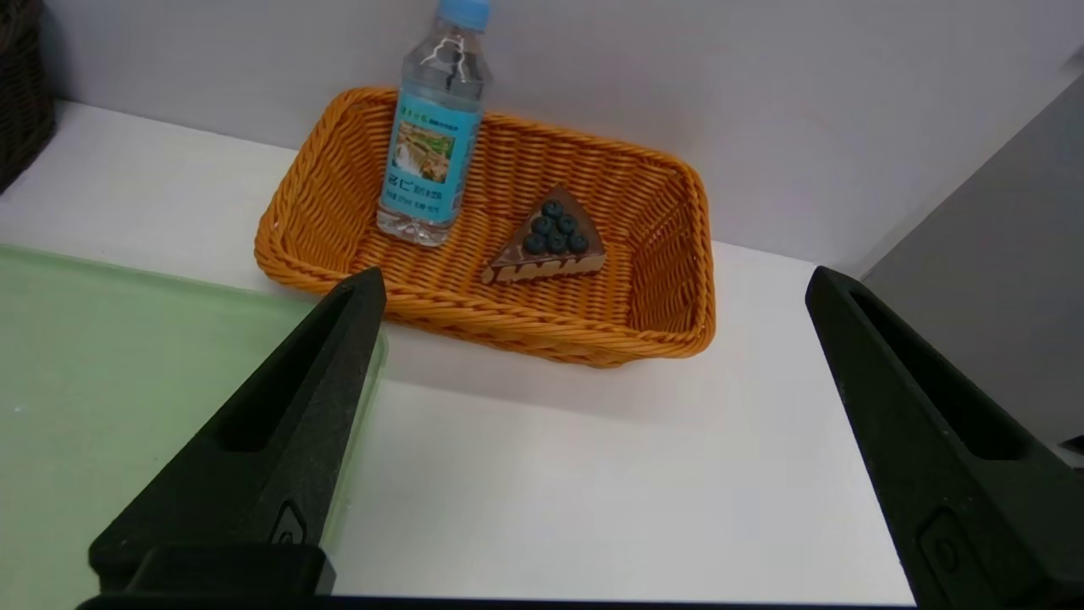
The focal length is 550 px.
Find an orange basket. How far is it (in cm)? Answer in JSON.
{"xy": [524, 323], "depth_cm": 33.2}
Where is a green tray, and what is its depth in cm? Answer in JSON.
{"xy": [127, 381], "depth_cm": 35.0}
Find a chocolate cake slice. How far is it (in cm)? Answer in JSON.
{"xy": [549, 242], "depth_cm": 40.8}
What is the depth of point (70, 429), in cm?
32.7
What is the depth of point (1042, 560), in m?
0.060
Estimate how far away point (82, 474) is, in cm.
31.5
